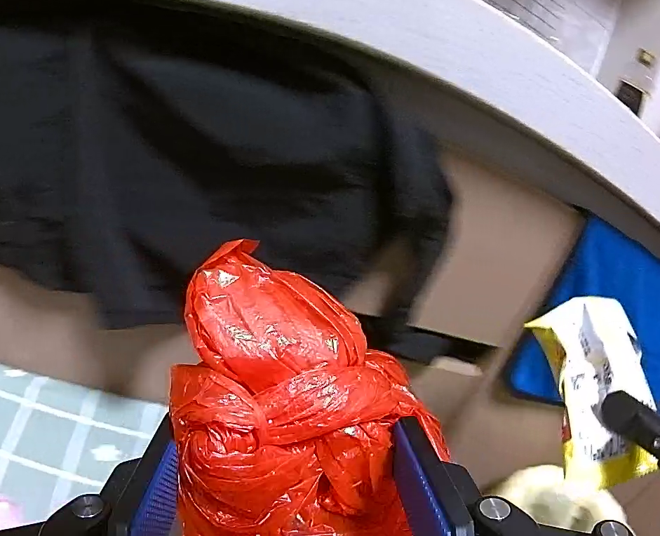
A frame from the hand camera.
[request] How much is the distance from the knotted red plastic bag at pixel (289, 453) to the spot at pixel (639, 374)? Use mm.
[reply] Roughly 190 mm.
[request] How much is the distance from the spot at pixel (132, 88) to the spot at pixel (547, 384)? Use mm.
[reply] Roughly 391 mm.
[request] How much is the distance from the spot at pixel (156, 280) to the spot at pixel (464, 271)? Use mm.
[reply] Roughly 202 mm.
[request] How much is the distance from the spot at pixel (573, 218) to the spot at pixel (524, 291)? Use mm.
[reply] Roughly 67 mm.
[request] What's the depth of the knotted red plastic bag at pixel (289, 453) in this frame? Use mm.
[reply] Roughly 95 mm.
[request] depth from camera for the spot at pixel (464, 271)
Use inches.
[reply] Roughly 11.4 in.
